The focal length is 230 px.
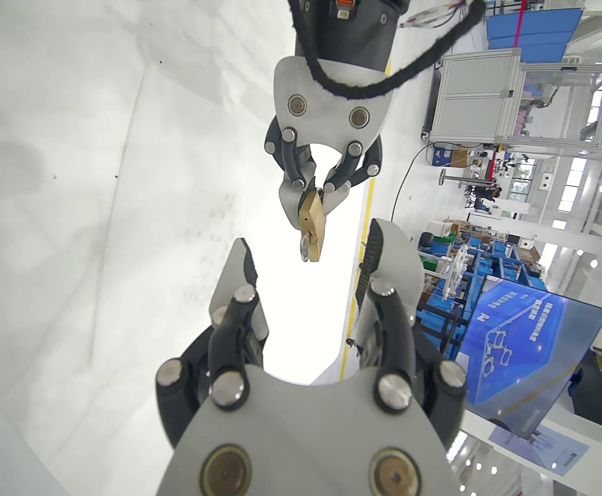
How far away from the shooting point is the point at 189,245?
10.19 inches

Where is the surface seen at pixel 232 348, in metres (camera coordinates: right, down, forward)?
(-0.022, 0.034, 0.067)

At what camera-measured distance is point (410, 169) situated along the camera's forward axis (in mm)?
2820

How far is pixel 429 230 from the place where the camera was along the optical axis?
432.9 cm

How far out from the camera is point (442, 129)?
107.21 inches

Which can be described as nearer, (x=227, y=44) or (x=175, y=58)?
(x=175, y=58)

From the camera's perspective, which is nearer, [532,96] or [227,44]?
[227,44]

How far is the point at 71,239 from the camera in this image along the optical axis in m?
0.179

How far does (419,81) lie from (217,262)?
3.018 metres

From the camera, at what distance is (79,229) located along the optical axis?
0.182 metres

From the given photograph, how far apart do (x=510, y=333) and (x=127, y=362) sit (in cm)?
241.3

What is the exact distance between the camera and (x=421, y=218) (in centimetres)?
374.8

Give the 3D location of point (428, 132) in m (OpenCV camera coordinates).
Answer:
(1.621, -1.381, 2.955)

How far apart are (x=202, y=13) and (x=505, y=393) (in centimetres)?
288.6

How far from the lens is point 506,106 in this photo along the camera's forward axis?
7.534 ft

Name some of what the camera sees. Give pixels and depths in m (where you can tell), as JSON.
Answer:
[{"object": "silver key", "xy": [304, 246]}, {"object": "small brass padlock", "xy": [312, 220], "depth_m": 0.165}]

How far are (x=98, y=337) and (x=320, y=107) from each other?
294 millimetres

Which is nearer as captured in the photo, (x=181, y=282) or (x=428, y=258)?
(x=181, y=282)
